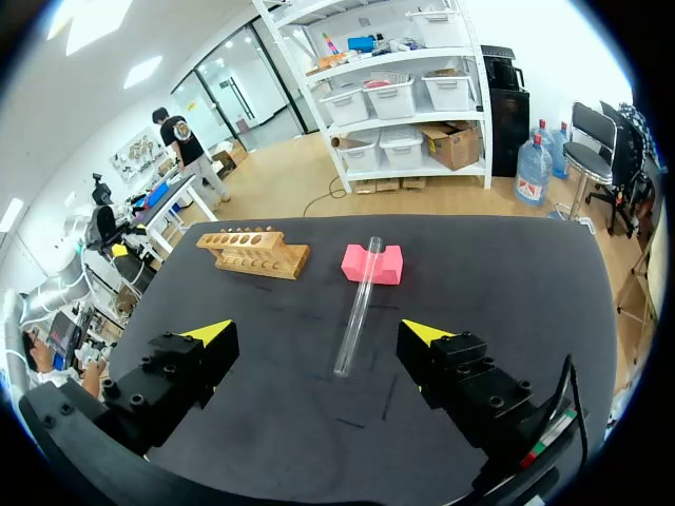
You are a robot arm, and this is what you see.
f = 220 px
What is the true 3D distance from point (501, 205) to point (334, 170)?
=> Approximately 161.2cm
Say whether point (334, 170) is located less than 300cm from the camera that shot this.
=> Yes
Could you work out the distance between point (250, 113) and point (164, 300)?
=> Approximately 457.1cm
